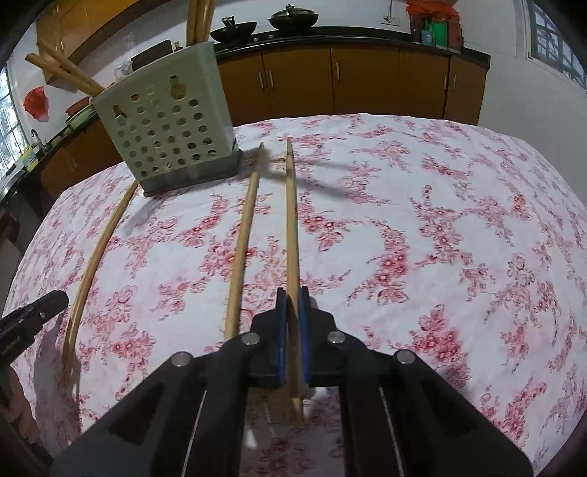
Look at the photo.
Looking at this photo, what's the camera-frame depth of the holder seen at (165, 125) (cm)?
Approx. 17.2cm
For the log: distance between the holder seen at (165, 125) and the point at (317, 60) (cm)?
Approx. 121.5cm
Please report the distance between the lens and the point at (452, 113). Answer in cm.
Approx. 110.2cm
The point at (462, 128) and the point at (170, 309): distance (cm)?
Approx. 48.5cm
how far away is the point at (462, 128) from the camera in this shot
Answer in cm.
Approx. 28.1cm
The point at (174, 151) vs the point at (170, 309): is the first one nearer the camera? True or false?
False
